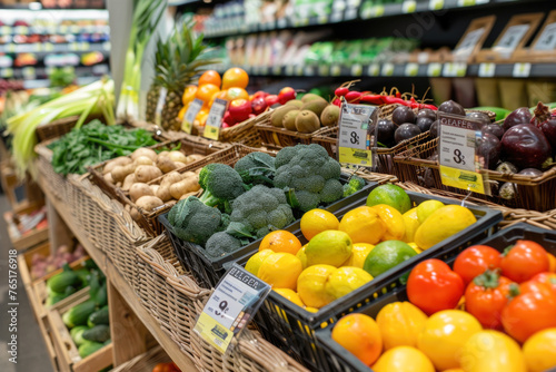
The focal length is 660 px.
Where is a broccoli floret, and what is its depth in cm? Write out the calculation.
Location: (308, 175)
Opposite edges: (279, 152), (338, 198)
Span in the image = √((338 − 279)² + (198 − 152)²) = 75 px
Real span ≈ 13.8 cm
Distance from the camera = focal length × real span / span in the image = 660 × 13.8 / 75 = 121.4 cm
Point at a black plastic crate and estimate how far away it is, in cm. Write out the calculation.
Location: (216, 265)
Opposite edges: (182, 265), (376, 185)
Span in the image = √((376 − 182)² + (265 − 185)²) = 210 px
Real span ≈ 36.9 cm
Distance from the camera = focal length × real span / span in the image = 660 × 36.9 / 210 = 116.0 cm
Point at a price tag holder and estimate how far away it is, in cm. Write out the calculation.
Location: (230, 307)
Opposite edges: (208, 342), (252, 275)
Span in the image = √((252 − 208)² + (342 − 275)²) = 80 px
Real span ≈ 12.3 cm
Distance from the camera = focal length × real span / span in the image = 660 × 12.3 / 80 = 101.5 cm
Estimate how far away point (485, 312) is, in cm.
90.5
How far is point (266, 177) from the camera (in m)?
1.267
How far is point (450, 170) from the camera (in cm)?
111.7
